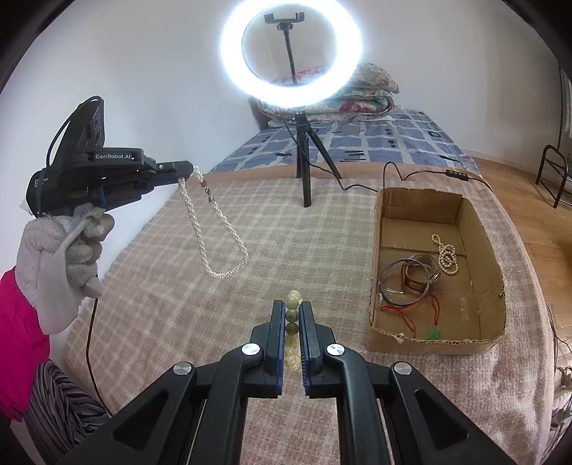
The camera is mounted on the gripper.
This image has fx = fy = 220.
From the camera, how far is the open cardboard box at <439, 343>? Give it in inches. 6.1 in.
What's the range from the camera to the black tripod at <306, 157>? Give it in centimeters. 43.7 cm.
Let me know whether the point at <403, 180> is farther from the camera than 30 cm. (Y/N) Y.
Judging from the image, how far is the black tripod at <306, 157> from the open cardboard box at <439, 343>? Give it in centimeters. 41.1 cm.
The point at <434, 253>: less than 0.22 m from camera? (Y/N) N.
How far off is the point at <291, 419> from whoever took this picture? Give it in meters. 0.190 m.
